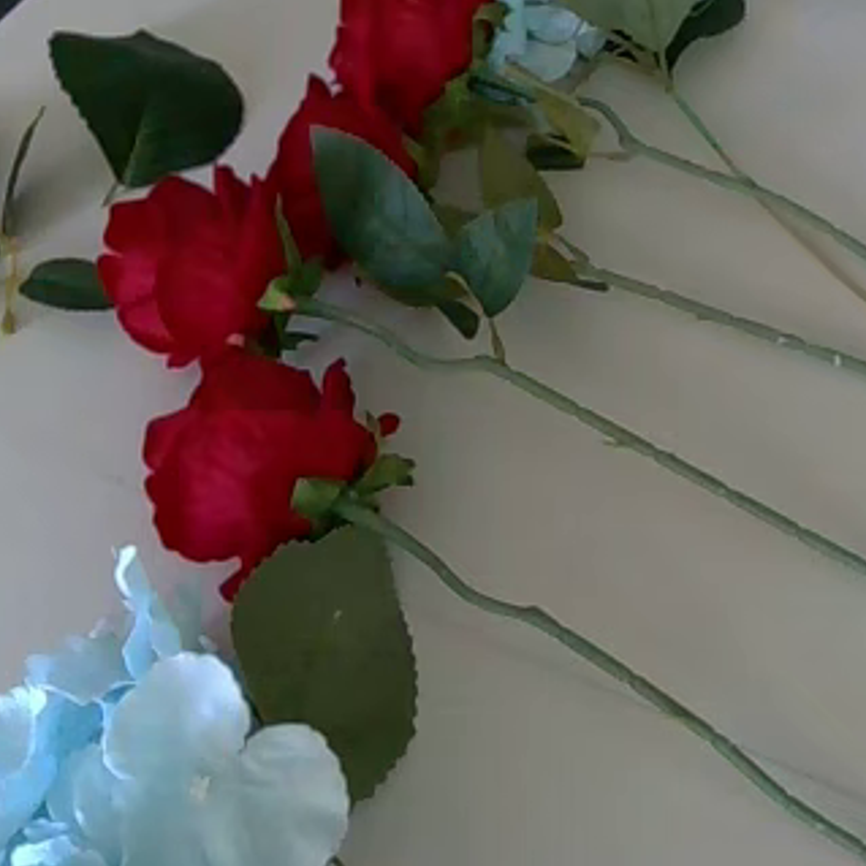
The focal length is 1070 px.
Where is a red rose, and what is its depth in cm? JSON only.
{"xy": [177, 267], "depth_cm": 38.6}
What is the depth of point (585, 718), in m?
0.389
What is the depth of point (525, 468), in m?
0.438
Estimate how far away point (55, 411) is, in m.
0.429
